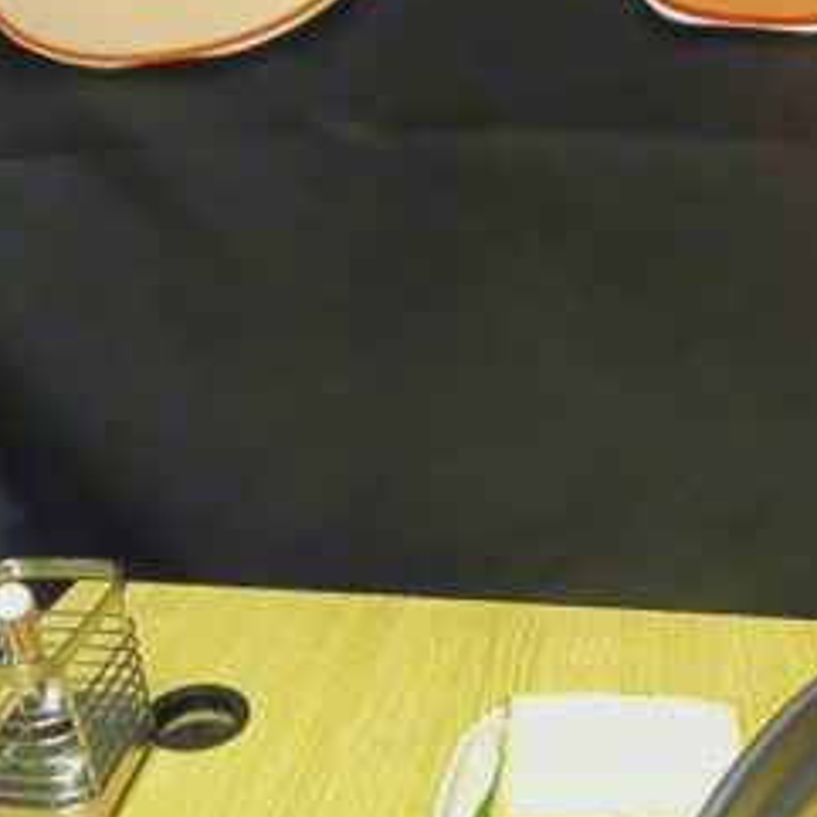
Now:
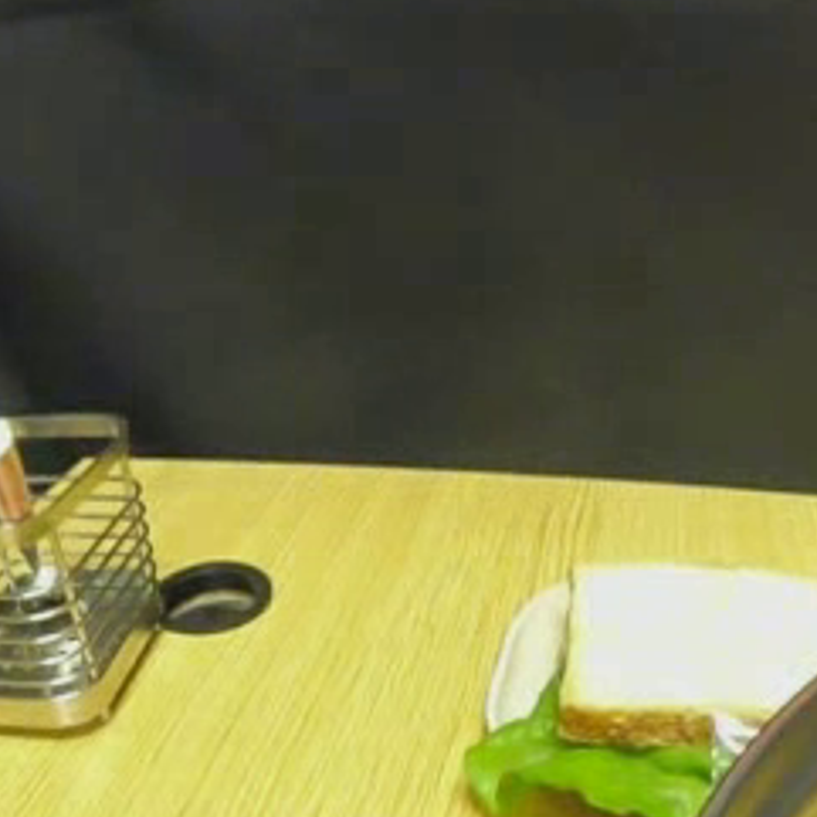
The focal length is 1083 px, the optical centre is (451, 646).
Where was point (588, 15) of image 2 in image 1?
[535, 166]
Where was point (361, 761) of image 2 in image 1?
out of view
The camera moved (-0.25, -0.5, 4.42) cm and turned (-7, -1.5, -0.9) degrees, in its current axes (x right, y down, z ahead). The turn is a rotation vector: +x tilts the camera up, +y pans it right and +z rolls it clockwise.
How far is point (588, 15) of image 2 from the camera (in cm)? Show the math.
In image 1: (535, 166)
Lens distortion: too large to triangulate
Depth: about 42.4 cm
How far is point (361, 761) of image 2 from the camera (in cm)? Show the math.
In image 1: out of view, so can't triangulate
Depth: about 43.0 cm
